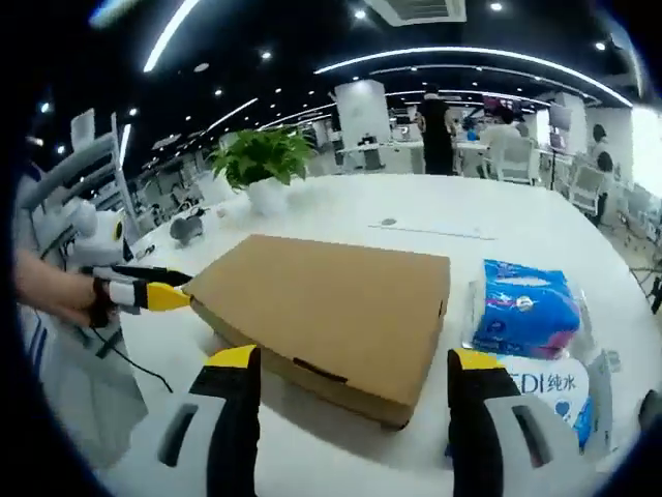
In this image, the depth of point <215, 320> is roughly 189 mm.
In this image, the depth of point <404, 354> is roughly 122 mm.
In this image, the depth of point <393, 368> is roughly 114 mm.
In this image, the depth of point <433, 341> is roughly 128 mm.
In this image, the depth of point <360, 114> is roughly 4752 mm.
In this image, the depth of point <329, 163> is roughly 5127 mm.
